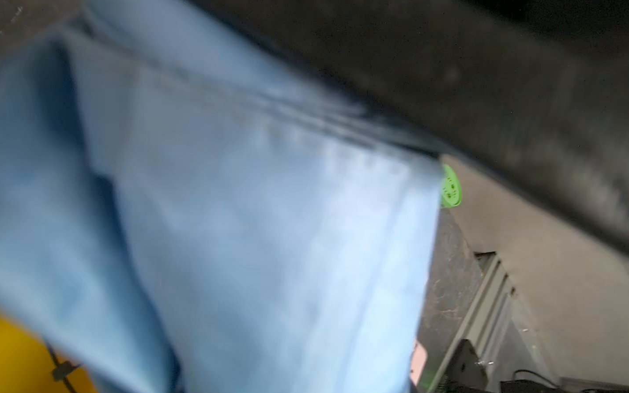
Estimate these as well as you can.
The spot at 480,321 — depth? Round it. 54 cm
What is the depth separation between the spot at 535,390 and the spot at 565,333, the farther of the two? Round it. 29 cm
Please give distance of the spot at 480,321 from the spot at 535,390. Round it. 22 cm
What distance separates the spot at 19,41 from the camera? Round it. 24 cm
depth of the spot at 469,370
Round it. 46 cm
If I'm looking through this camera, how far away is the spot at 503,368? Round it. 55 cm
